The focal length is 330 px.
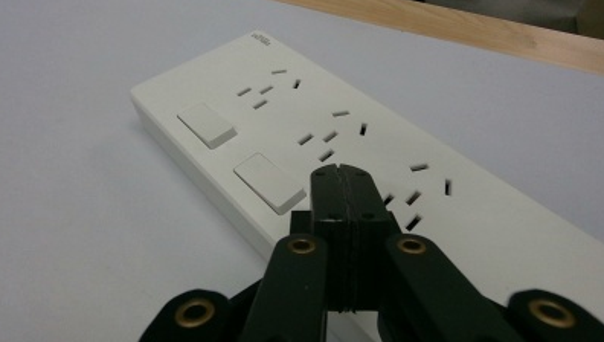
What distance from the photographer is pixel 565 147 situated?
17.5 centimetres

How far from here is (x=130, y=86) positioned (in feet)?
0.675

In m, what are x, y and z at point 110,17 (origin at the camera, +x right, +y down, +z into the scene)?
(-0.147, -0.118, 0.256)

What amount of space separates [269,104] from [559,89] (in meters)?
0.185

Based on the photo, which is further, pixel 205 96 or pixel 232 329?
pixel 205 96

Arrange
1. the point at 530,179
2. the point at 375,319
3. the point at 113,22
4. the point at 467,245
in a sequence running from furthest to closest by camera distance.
the point at 113,22
the point at 530,179
the point at 467,245
the point at 375,319

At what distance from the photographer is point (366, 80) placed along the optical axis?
0.686 feet

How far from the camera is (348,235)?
0.077 meters

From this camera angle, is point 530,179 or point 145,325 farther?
point 530,179

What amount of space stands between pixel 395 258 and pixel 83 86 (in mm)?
219

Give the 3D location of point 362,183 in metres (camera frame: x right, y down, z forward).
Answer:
(0.017, 0.004, 0.091)

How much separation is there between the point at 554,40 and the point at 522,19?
1.536m

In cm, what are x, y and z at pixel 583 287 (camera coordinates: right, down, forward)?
(9.2, 3.8, 10.5)

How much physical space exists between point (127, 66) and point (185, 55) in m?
0.037

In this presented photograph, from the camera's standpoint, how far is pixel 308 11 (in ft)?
0.862

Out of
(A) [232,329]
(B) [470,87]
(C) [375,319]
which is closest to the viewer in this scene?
(A) [232,329]

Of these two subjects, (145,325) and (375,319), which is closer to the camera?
(375,319)

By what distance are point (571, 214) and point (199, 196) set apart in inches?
6.81

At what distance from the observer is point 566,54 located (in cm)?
26.5

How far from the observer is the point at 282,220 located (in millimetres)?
120

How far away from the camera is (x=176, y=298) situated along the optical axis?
6.1 centimetres

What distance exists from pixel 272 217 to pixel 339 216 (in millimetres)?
48

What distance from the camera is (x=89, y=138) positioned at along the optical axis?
179 mm
